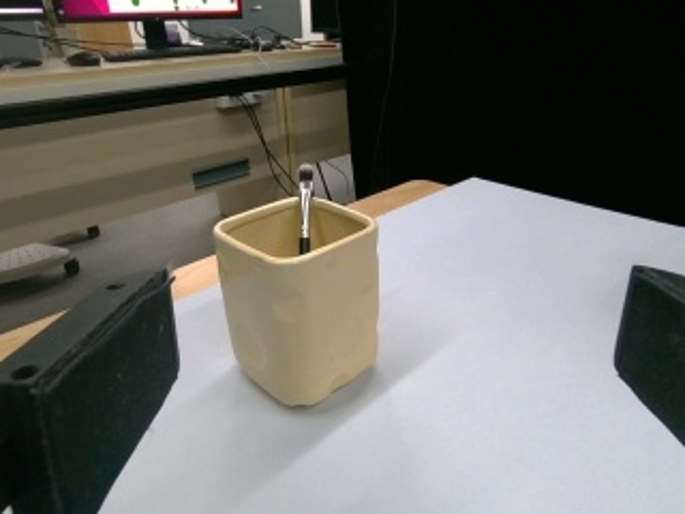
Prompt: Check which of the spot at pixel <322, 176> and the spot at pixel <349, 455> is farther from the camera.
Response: The spot at pixel <322, 176>

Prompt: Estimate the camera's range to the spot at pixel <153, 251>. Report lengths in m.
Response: 1.93 metres

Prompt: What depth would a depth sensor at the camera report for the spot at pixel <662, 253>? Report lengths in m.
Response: 0.46 metres

